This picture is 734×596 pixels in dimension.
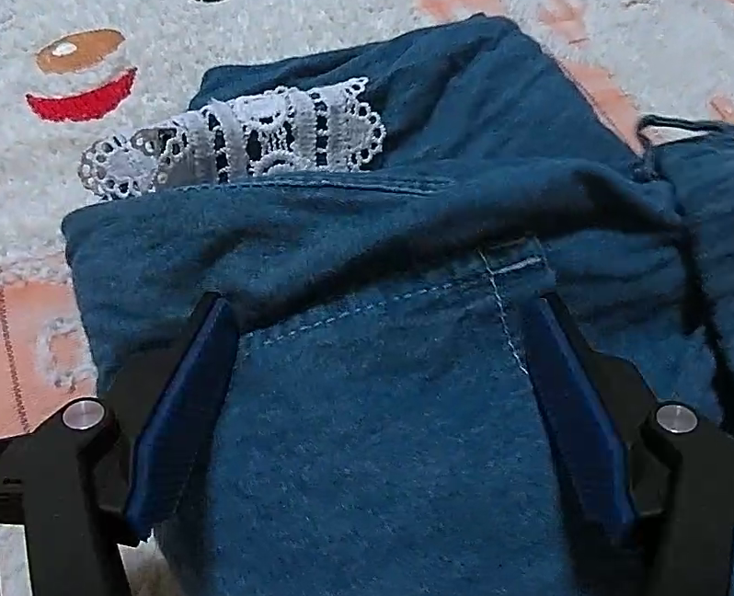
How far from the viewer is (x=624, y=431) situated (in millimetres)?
78

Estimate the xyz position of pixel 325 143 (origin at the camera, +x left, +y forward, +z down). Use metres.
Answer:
(0.011, 0.147, -0.041)

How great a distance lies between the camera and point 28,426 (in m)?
0.126

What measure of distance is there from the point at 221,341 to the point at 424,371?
4.0 cm

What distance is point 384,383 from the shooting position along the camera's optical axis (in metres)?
0.112

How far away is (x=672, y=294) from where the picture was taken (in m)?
0.127

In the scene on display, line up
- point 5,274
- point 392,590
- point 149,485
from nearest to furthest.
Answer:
point 149,485
point 392,590
point 5,274

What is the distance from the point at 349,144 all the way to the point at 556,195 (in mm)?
60

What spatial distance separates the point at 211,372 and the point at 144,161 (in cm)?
5.9

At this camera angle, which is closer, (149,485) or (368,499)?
(149,485)

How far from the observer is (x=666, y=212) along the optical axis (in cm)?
12.6

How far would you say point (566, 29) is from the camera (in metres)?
0.237

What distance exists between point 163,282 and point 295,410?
0.130ft

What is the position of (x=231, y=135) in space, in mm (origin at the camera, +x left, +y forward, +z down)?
(34, 134, -39)

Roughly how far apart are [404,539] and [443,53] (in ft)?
0.476

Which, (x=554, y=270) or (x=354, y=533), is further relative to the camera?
(x=554, y=270)

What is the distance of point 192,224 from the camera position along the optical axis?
0.119m

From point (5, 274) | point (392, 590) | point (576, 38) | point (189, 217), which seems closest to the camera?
point (392, 590)

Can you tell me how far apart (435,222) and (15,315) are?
116 millimetres

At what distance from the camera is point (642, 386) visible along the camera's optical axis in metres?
0.087

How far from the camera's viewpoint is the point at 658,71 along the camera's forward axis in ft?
0.765

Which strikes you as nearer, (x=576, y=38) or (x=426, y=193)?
(x=426, y=193)

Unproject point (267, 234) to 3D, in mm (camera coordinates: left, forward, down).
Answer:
(21, 119, -13)
